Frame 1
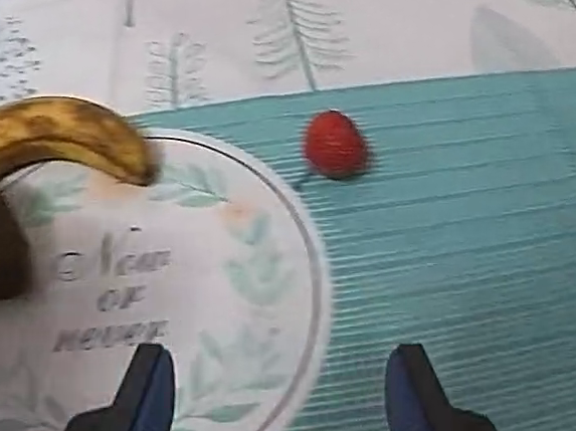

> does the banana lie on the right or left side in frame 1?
left
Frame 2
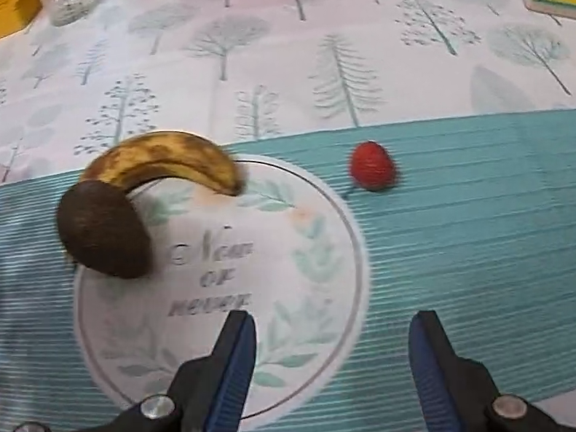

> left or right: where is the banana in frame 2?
left
